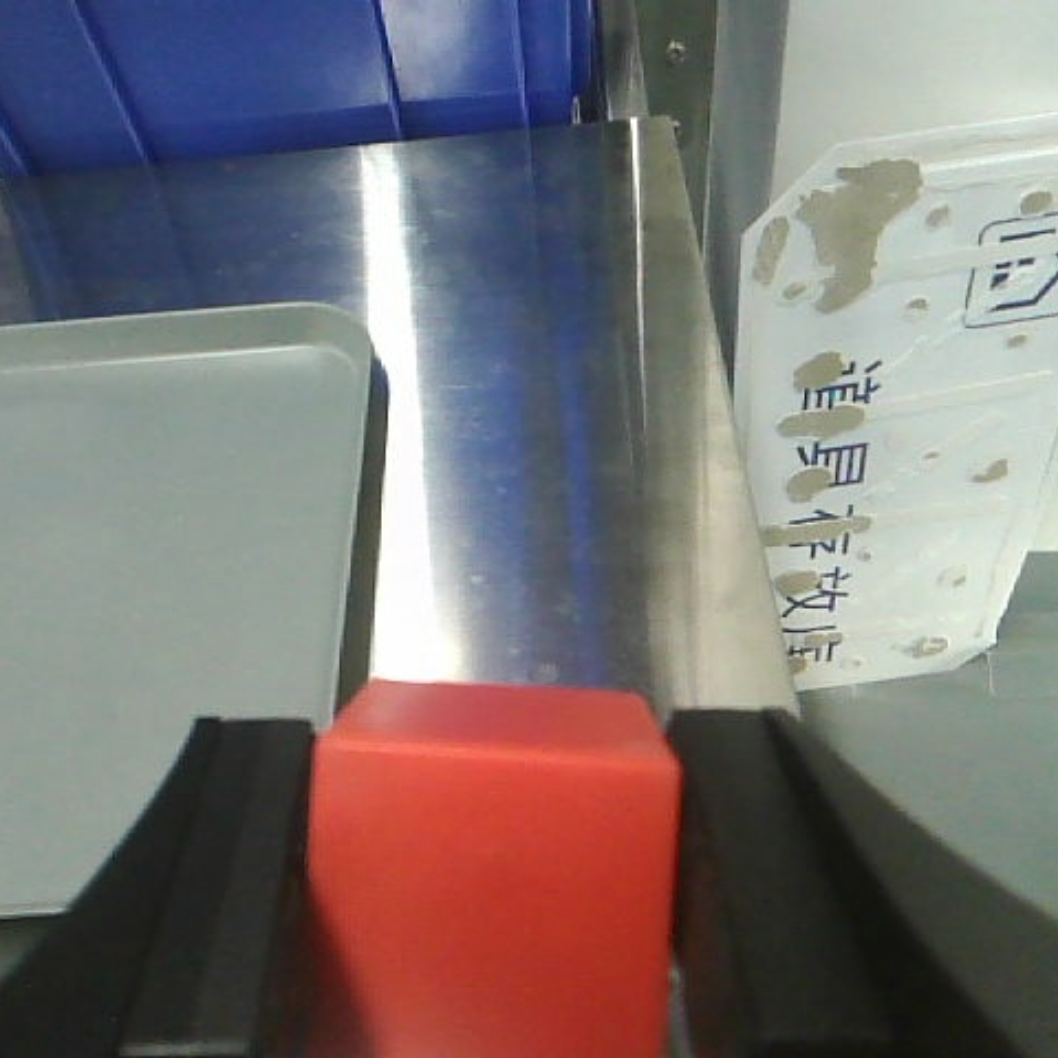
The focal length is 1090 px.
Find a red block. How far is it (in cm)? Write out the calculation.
Position in the image: (492, 827)
Edge pixels: (309, 869), (673, 869)
Size in the image = 673 - 309 = 364 px
Actual size ≈ 3.2 cm
Depth = focal length · actual size / size in the image = 1090 · 3.2 / 364 = 9.6 cm
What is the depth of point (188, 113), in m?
0.568
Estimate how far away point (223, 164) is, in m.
0.561
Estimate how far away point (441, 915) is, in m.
0.096
